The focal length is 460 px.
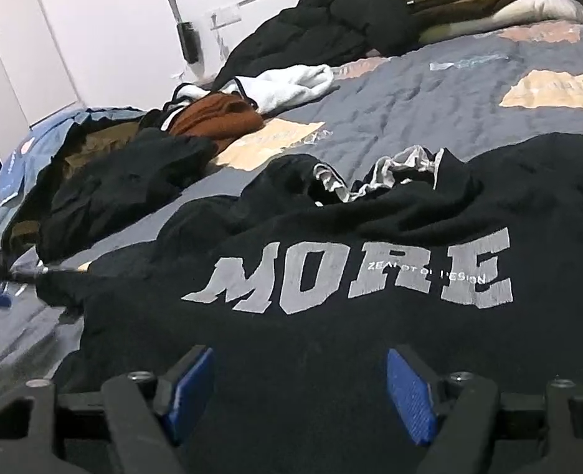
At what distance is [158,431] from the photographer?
2.81 inches

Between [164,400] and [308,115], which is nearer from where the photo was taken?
[164,400]

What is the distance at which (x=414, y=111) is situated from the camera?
0.703 meters

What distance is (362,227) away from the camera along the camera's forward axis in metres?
0.373

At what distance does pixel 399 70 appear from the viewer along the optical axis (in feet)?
3.223

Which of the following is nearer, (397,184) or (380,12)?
(397,184)

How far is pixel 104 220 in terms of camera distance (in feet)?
2.184

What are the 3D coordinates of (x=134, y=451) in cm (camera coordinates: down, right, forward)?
(3.4, -2.5, 6.4)

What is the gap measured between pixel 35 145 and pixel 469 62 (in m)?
1.034

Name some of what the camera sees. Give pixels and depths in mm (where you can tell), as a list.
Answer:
- black hoodie (370, 324)
- black jacket (339, 13): 1254 mm

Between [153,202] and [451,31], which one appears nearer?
[153,202]

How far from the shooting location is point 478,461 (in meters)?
0.061

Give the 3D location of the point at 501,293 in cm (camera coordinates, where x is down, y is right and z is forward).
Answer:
(3.5, 13.1, 26.6)

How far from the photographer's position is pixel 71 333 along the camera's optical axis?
43.3 centimetres

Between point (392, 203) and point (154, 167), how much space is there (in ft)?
1.552

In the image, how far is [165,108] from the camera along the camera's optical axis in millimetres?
1076

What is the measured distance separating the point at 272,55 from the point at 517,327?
1262mm

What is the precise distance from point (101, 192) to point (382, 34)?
0.868 m
